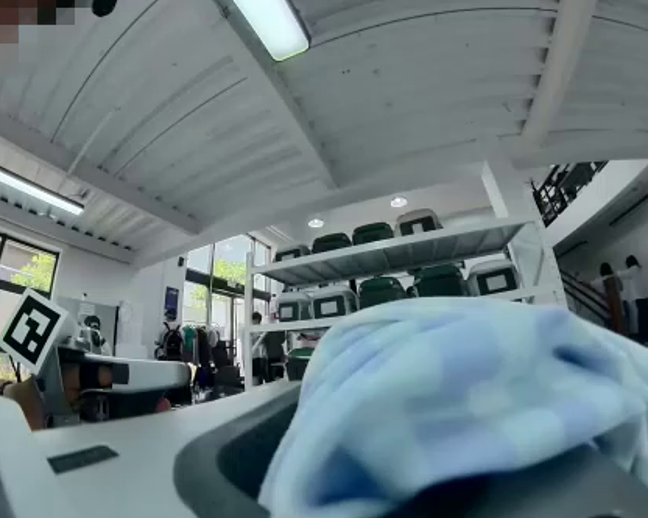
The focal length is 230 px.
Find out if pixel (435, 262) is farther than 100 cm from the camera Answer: yes
